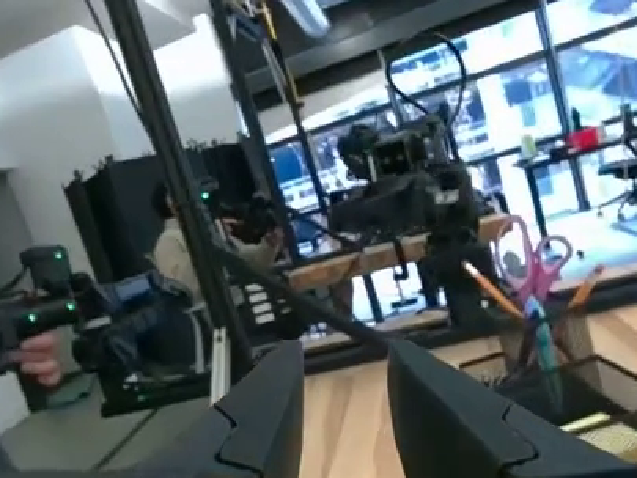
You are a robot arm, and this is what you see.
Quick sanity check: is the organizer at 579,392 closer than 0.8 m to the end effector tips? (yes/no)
Yes
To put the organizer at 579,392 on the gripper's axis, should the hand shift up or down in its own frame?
Down
